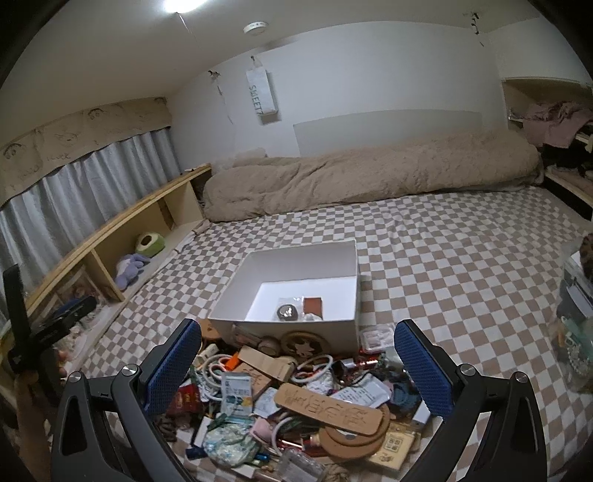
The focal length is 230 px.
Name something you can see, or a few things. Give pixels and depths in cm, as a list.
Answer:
- brown card [312, 306]: 54.3 cm
- carved wooden plaque [334, 406]: 27.7 cm
- white open box [289, 327]: 39.6 cm

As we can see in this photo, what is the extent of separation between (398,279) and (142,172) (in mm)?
1461

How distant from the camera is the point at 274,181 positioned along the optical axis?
1.12 metres

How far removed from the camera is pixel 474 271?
1.577 feet

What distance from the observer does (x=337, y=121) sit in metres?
1.11

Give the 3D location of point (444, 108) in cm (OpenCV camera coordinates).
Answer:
(83.5, -83.3, 90.6)

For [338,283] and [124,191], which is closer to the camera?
[338,283]

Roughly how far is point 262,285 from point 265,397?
1.277 ft

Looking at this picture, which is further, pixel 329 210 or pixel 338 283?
pixel 329 210

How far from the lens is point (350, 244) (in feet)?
1.87

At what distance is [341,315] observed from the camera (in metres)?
0.52

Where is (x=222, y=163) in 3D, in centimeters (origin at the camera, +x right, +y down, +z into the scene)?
(-45.9, -55.6, 126.2)

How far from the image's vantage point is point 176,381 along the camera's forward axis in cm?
7.7

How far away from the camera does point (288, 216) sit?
1.09 metres

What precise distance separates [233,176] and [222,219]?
243mm

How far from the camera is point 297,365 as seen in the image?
1.316 feet

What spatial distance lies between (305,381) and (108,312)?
2.739 ft

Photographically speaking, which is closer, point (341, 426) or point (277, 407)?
point (341, 426)
